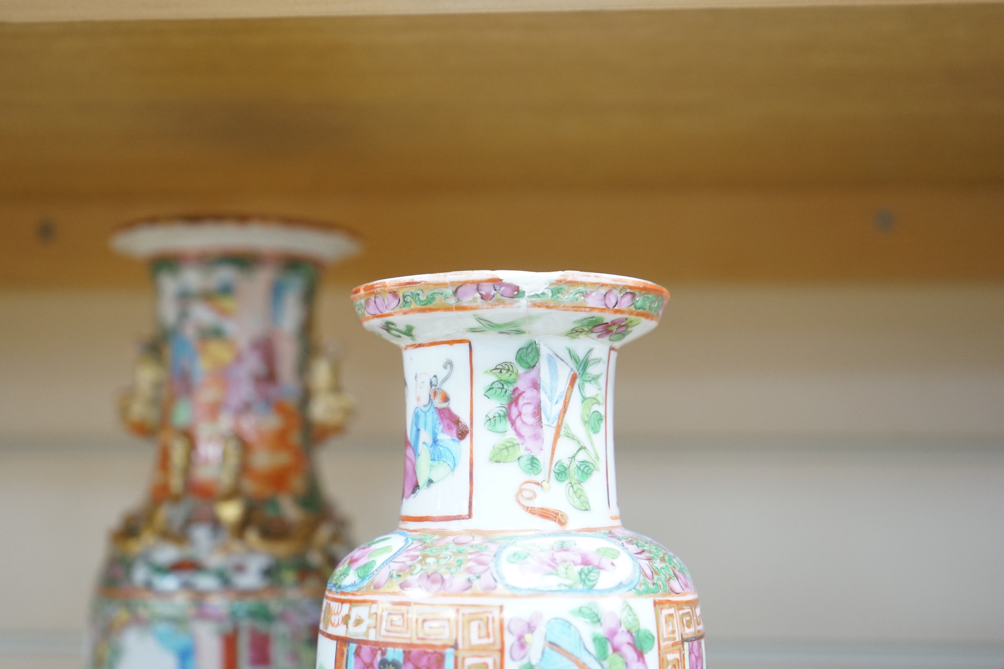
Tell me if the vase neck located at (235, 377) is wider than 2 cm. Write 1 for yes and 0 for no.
1
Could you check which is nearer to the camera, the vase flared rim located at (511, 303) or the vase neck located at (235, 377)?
vase flared rim
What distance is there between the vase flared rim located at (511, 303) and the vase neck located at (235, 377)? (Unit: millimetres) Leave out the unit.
144
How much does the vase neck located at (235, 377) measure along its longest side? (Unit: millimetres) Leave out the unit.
76
